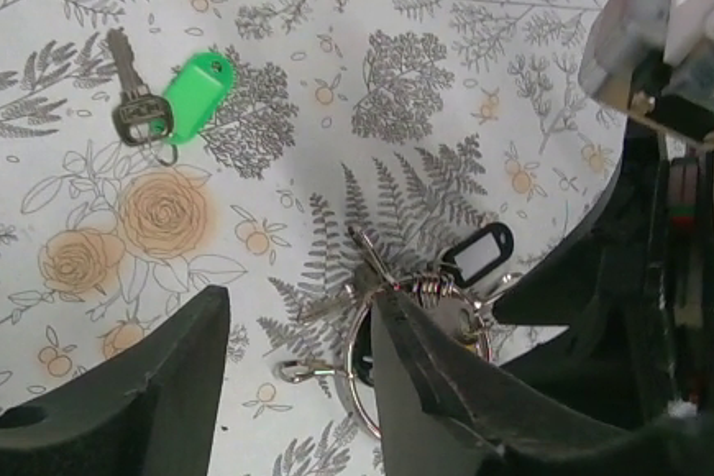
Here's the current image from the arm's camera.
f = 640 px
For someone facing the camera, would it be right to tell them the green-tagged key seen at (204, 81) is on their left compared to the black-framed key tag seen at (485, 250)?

no

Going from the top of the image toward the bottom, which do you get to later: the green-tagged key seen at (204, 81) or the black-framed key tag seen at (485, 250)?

the black-framed key tag

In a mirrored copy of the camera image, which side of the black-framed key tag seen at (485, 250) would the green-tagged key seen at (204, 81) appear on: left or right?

right

